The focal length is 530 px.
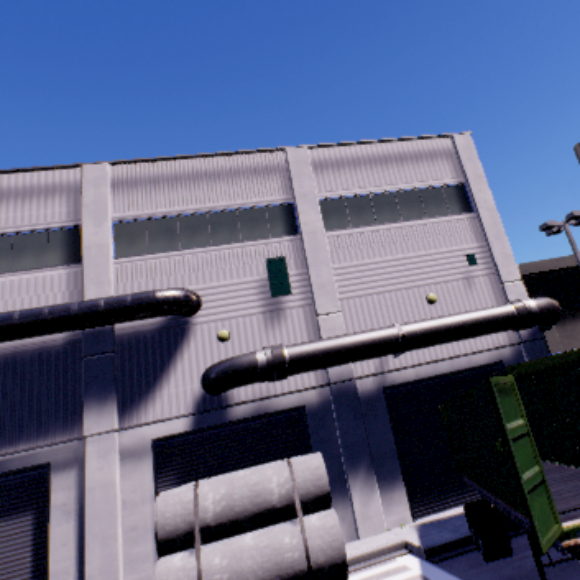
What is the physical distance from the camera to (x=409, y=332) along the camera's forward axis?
62.8 feet

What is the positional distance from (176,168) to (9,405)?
9894 millimetres

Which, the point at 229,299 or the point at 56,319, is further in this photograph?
the point at 229,299

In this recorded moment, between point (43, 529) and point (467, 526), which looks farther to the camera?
point (43, 529)

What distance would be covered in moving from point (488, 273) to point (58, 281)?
1664cm

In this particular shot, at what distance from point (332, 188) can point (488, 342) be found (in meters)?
9.09

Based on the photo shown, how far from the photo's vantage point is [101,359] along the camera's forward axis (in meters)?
19.6

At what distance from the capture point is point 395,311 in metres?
20.9

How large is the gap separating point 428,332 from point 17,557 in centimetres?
1421

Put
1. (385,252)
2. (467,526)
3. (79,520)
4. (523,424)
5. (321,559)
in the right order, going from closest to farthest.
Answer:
(523,424) < (321,559) < (467,526) < (79,520) < (385,252)

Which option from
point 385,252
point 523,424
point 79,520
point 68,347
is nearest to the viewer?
point 523,424

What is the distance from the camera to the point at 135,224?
21344 mm

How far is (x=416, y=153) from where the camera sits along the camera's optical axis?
23.2 metres

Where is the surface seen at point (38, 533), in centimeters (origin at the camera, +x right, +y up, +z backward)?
(-725, -699, -1855)

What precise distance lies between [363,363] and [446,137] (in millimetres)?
11402

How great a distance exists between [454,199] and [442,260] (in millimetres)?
3151

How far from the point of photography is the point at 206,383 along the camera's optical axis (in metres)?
19.3

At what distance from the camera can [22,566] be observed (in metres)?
18.3

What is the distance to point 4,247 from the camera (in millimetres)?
20754

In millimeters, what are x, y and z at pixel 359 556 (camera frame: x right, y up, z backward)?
(2120, -7358, -16219)

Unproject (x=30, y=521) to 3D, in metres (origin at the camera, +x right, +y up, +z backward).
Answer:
(-7.54, -6.68, -18.62)

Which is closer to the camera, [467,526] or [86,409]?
[467,526]

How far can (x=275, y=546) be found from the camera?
24.5 ft
